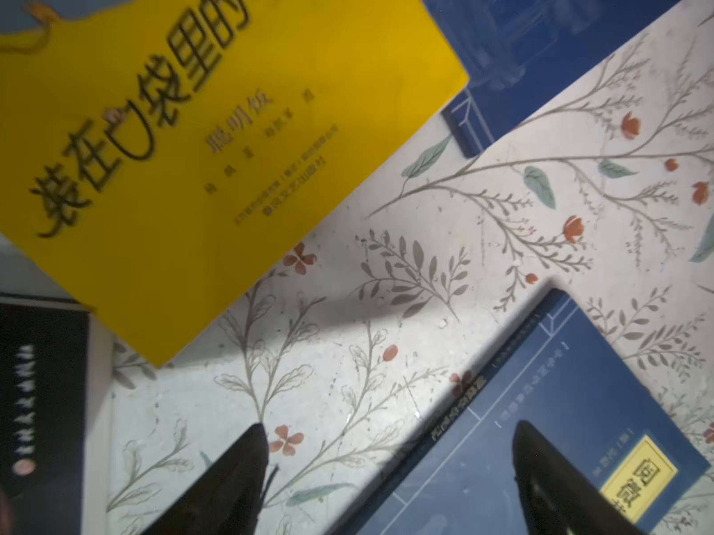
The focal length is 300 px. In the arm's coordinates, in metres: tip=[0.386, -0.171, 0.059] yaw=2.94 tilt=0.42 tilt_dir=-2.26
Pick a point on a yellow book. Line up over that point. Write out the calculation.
Yellow book: at (168, 162)
Where the gripper would land: (369, 377)
Error right in the picture ≈ -0.067 m
Error up in the picture ≈ 0.081 m
Picture right, in the arm's axes = (cos(yaw), sin(yaw)) = (cos(2.94), sin(2.94)) = (-0.980, 0.200)
Picture up, in the arm's axes = (-sin(yaw), cos(yaw)) = (-0.200, -0.980)
Move = error right × picture right + error up × picture up = -0.067 × (-0.980, 0.200) + 0.081 × (-0.200, -0.980) = (0.049, -0.093) m
Target = tip + move = (0.386, -0.171) + (0.049, -0.093) = (0.435, -0.264) m
Length of the move = √(0.049² + (-0.093)²) = 0.105 m
Lined up to begin with (within 0.02 m)? 0.105 ≥ 0.02, so no
